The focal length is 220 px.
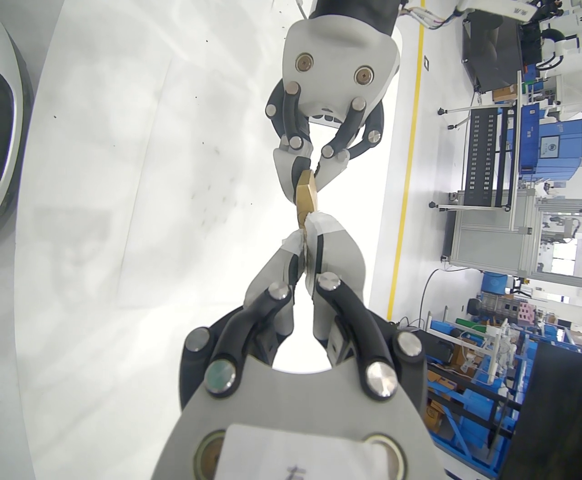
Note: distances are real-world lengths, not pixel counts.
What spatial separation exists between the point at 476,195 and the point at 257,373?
2905 millimetres

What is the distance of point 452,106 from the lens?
277.1 centimetres

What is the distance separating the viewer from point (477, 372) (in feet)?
7.545

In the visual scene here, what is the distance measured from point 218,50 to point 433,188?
2.847 metres

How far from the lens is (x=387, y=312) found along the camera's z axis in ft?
6.751

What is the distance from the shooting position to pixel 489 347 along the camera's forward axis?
251.9 centimetres

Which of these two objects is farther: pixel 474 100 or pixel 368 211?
pixel 474 100

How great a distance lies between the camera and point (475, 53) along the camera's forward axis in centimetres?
289.4

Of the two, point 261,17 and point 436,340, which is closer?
point 261,17

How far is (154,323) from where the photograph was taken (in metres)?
0.254

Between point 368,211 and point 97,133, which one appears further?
point 368,211

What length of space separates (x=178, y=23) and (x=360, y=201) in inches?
16.31

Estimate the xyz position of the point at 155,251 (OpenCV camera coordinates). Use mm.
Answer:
(-163, 26, 249)

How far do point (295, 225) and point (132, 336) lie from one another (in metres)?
0.269

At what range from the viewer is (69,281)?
20.3 centimetres

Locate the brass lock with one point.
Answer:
[306,195]

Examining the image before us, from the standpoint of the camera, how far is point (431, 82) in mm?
2294

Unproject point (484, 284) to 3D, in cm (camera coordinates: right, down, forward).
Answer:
(430.0, 124.1, 469.4)
